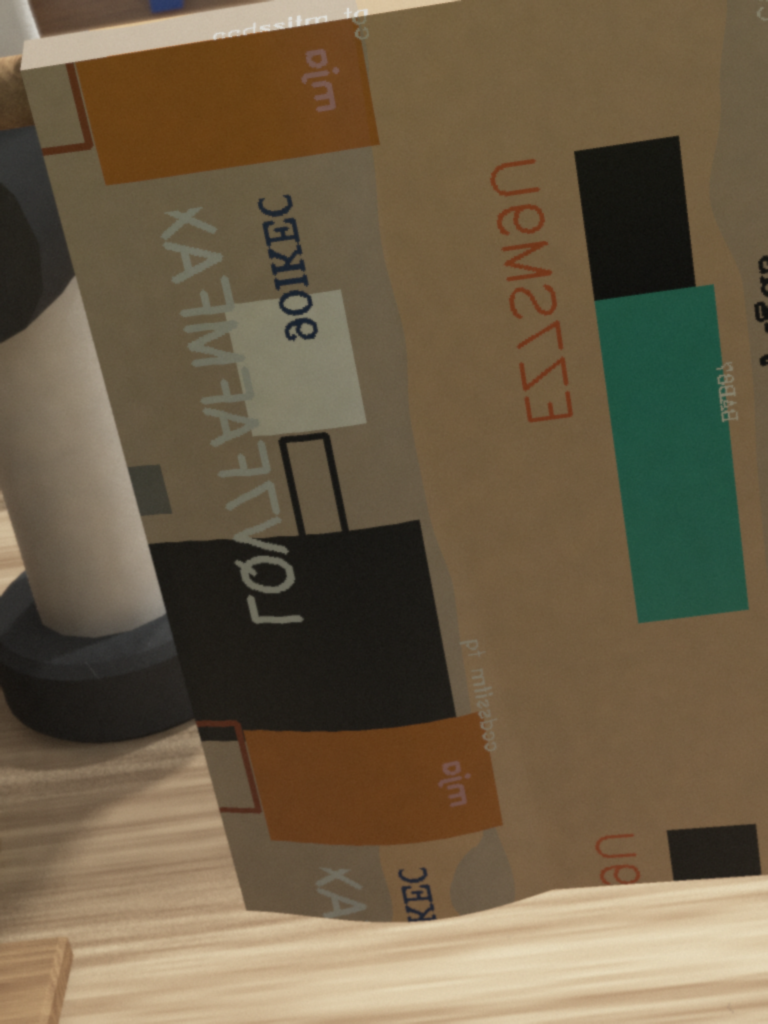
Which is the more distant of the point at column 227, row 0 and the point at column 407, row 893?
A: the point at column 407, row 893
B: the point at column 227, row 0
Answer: B
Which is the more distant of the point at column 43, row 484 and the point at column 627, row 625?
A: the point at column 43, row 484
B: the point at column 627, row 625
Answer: A
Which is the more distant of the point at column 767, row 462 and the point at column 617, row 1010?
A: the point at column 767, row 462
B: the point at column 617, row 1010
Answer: B
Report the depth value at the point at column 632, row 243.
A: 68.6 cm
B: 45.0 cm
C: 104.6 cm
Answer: B
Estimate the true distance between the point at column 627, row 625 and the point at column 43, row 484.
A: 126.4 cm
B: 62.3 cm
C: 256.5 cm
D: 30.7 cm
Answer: D
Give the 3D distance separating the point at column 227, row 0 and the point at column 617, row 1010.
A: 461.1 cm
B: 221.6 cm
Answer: B
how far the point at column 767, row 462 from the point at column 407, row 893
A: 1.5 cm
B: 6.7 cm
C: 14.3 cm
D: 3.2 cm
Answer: C
